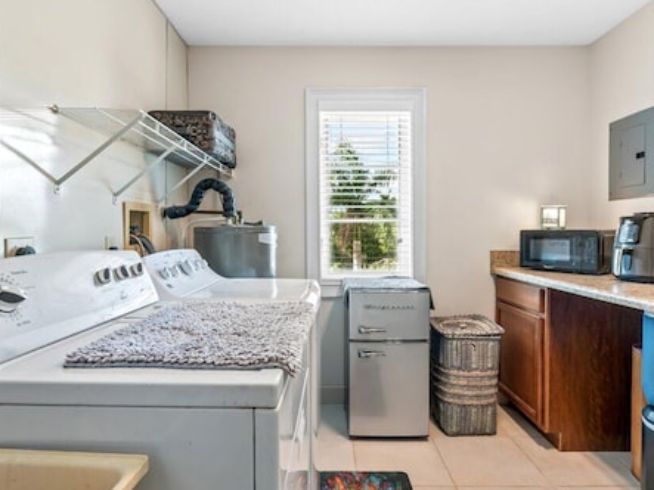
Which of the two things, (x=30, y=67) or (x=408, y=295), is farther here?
(x=408, y=295)

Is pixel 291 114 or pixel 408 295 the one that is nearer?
pixel 408 295

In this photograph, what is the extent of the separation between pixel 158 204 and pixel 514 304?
2.12 metres

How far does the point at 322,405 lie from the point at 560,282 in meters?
1.62

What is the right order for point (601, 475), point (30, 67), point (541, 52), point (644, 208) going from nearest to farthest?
point (30, 67)
point (601, 475)
point (644, 208)
point (541, 52)

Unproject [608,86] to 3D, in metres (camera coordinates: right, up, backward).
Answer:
(1.74, 0.98, -2.81)

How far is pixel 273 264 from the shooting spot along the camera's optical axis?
243 centimetres

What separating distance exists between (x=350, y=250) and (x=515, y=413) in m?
1.44

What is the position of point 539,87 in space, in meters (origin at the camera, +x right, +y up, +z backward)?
(1.40, 1.03, -2.99)

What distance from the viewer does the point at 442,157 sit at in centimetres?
298

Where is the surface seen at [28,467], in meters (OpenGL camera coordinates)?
(-0.42, -0.32, -0.64)

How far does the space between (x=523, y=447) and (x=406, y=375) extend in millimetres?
698

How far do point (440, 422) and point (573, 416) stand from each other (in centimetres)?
68

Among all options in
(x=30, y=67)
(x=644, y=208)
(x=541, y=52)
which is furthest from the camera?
(x=541, y=52)

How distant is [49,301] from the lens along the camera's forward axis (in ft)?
3.17

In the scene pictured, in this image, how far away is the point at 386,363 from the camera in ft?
8.07

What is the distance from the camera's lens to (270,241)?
7.86ft

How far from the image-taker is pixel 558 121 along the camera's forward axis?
3.00 metres

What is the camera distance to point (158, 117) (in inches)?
85.3

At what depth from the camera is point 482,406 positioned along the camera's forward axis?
8.19ft

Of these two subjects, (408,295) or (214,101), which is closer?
(408,295)

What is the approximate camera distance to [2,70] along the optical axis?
1204 mm

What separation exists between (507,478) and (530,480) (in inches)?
4.0
